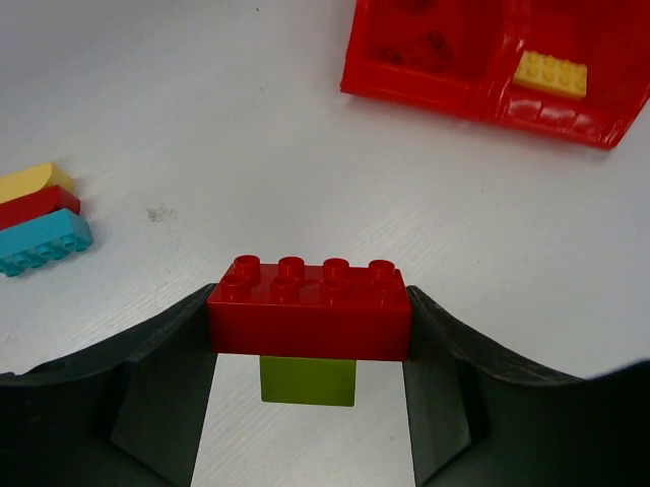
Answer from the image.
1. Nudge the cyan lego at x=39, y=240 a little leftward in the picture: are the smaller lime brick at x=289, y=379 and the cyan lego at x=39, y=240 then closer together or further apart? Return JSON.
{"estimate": "further apart"}
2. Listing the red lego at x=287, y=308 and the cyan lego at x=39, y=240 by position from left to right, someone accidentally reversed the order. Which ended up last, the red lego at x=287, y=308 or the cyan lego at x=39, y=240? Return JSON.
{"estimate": "the cyan lego"}
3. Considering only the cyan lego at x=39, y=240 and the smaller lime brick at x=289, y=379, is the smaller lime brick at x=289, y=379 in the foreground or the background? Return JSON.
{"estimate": "the foreground"}
